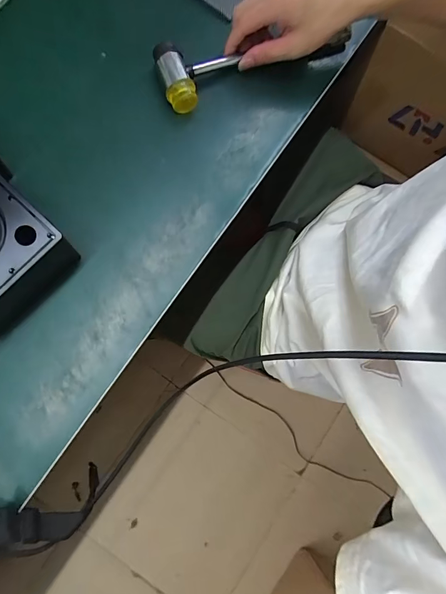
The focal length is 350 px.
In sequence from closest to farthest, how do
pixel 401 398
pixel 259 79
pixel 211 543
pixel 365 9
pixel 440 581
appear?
1. pixel 440 581
2. pixel 401 398
3. pixel 365 9
4. pixel 259 79
5. pixel 211 543

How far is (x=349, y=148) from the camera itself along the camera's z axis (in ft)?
2.07

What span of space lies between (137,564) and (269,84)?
122.8 centimetres

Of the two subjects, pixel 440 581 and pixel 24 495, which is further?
pixel 24 495

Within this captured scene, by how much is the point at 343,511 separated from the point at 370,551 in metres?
0.98

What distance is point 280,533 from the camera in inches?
42.78

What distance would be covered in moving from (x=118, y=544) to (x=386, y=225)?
3.598ft

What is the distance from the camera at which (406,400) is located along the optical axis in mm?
299

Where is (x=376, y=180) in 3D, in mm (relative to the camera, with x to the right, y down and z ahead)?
(259, -201, 630)

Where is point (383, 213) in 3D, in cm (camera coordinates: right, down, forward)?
(20.5, -10.9, 48.1)

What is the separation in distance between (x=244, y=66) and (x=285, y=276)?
30.6cm

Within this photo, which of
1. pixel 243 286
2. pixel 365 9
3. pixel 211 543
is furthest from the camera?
pixel 211 543

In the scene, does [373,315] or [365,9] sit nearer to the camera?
[373,315]

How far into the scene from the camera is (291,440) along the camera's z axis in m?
1.14

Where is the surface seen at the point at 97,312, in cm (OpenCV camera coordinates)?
(-14.3, 1.7, 37.9)

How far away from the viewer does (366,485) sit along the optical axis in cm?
111.2

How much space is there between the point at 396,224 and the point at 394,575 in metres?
0.35

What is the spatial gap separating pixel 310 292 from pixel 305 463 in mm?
836

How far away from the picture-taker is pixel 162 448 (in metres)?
1.07

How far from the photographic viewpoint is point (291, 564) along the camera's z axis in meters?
1.05

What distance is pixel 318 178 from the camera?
25.03 inches

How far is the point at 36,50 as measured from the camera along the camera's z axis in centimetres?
41.2

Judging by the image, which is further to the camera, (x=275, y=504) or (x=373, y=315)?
(x=275, y=504)
